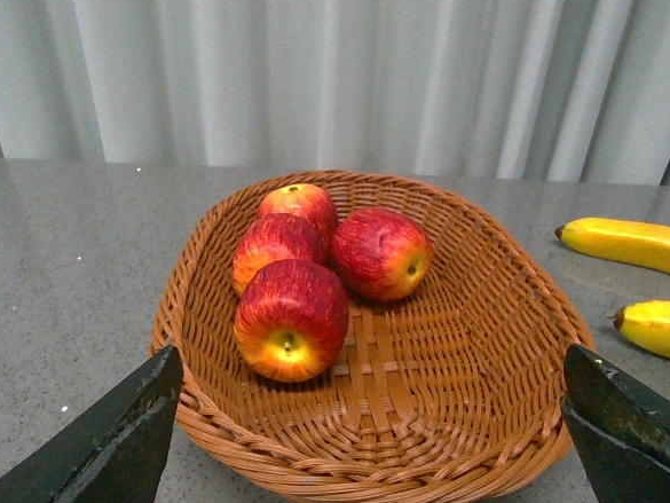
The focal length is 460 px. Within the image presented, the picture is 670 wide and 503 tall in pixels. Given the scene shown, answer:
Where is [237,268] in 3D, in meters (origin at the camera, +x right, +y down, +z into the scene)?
(-0.066, 0.012, 0.308)

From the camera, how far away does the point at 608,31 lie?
1.872ft

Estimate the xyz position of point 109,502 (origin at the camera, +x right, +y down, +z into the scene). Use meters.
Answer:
(-0.036, 0.040, 0.070)

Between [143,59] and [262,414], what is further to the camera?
[143,59]

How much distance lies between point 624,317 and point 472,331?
0.384 feet

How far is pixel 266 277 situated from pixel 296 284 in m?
0.019

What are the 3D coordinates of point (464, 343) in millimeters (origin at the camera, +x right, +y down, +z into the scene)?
(89, 63, 317)

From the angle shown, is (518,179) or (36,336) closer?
(36,336)

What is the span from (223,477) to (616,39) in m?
0.657

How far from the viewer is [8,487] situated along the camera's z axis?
6.0 cm

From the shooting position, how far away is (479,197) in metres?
0.595

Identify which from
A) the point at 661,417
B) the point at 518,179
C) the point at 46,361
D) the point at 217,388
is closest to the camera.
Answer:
the point at 661,417

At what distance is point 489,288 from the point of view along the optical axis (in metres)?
0.332

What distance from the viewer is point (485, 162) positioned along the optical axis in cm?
68.2

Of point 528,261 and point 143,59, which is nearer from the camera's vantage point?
point 528,261

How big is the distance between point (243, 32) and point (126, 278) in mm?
371

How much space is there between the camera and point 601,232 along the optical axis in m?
0.450

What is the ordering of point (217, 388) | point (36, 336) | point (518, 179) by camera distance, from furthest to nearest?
point (518, 179)
point (36, 336)
point (217, 388)

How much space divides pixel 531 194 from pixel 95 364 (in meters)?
0.548

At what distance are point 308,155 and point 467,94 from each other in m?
0.235

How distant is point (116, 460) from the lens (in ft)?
0.234

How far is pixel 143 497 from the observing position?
0.267 feet

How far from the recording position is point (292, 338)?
25.0cm
